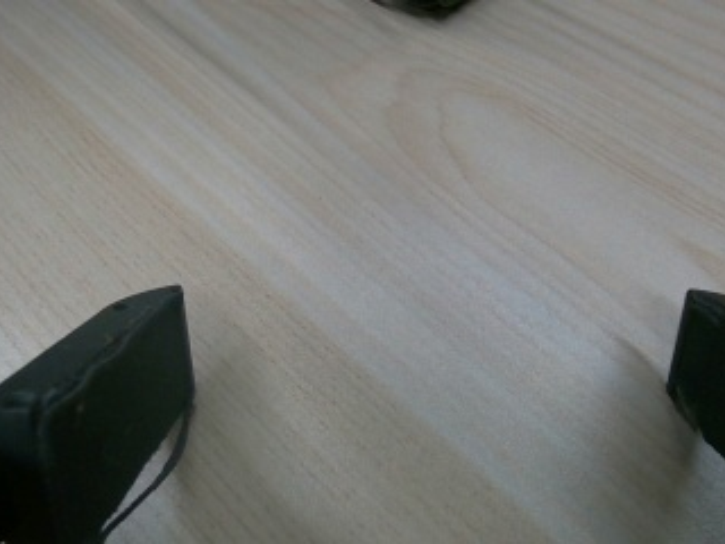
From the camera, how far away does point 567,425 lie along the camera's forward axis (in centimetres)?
9.4

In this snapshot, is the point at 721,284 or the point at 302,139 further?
the point at 302,139

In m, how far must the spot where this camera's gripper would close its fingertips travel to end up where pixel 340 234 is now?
0.024

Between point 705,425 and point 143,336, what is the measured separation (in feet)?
0.292

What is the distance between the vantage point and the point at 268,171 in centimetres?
12.4

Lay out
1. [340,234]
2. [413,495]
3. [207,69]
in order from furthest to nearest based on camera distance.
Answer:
[207,69], [340,234], [413,495]

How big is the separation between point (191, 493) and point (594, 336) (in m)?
0.085

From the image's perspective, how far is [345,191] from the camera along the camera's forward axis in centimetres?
12.0

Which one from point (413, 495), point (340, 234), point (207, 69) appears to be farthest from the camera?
point (207, 69)

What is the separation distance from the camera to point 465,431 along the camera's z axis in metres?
0.094

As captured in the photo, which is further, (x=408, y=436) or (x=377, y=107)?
(x=377, y=107)

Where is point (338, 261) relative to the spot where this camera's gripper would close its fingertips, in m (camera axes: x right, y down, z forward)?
(-0.019, -0.009, 0.000)

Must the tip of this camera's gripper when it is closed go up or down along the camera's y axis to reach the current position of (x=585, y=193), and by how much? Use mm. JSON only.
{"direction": "up", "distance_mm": 25}

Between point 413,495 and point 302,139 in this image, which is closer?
point 413,495

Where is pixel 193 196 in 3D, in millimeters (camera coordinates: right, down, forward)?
(-41, -18, 121)

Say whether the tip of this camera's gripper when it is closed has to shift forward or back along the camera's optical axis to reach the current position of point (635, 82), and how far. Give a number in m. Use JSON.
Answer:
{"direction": "forward", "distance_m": 0.021}

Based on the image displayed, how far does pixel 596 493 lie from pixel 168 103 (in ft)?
0.450

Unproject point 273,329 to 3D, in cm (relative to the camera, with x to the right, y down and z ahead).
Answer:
(-1.9, 1.2, 10.5)

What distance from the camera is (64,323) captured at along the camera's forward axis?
108 mm

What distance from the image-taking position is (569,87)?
133 millimetres

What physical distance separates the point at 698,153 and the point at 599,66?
0.037 m

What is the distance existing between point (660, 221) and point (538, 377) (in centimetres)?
5.1

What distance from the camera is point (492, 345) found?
0.101 metres

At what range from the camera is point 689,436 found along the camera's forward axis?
0.092m

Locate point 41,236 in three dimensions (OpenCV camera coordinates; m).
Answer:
(-0.075, -0.008, 0.118)

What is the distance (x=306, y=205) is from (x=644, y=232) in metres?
0.080

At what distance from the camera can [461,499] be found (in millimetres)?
89
